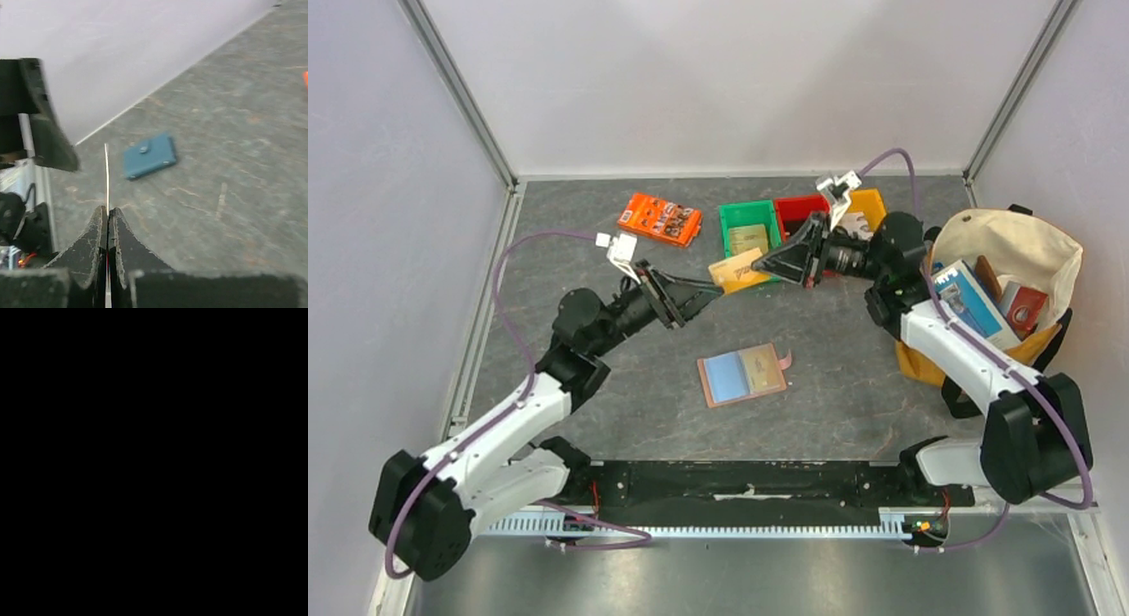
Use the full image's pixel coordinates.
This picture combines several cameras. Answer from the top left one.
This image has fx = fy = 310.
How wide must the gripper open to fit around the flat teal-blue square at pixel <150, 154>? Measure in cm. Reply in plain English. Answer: Measured across, the flat teal-blue square at pixel <150, 154> comes to 10.6 cm.
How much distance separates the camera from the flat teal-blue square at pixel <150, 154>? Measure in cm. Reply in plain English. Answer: Looking through the camera, the flat teal-blue square at pixel <150, 154> is about 59.9 cm away.
